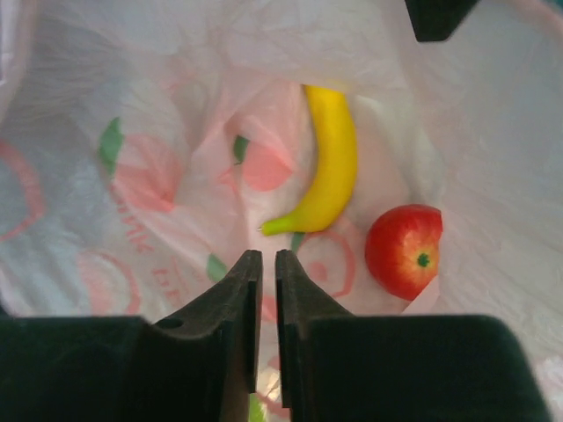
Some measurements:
The surface at (388,207) has a depth from the camera of 32.2 centimetres.
The surface at (388,207) and the surface at (427,234) sit about 5.6 centimetres from each other.
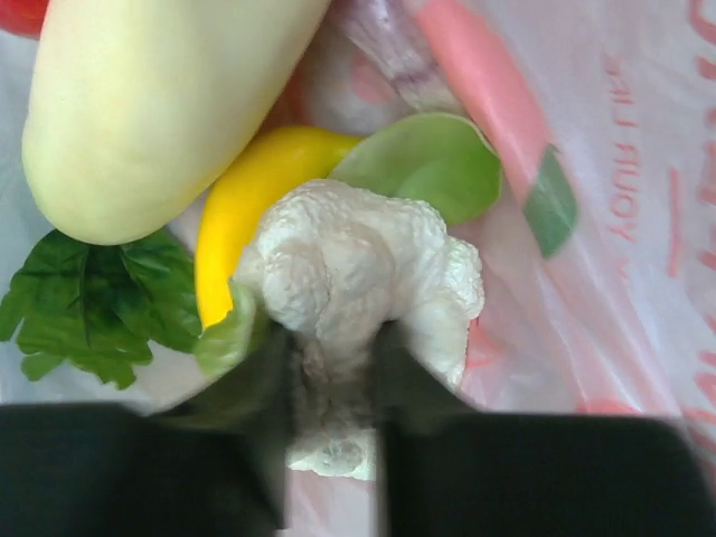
The surface at (585,43) has a depth from the camera of 15.1 centimetres.
The surface at (301,455) and the surface at (585,43) sit about 16.6 centimetres from each other.
